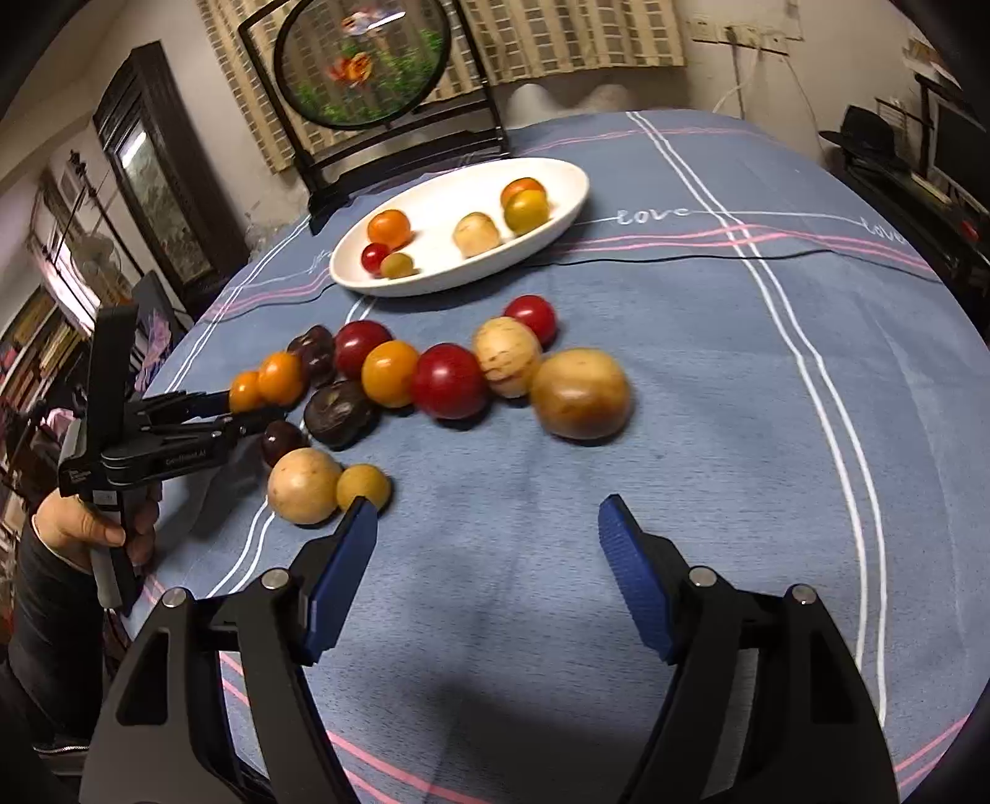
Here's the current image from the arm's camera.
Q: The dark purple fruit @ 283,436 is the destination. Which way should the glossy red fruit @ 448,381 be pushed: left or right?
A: left
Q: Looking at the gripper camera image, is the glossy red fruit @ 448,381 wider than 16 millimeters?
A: yes
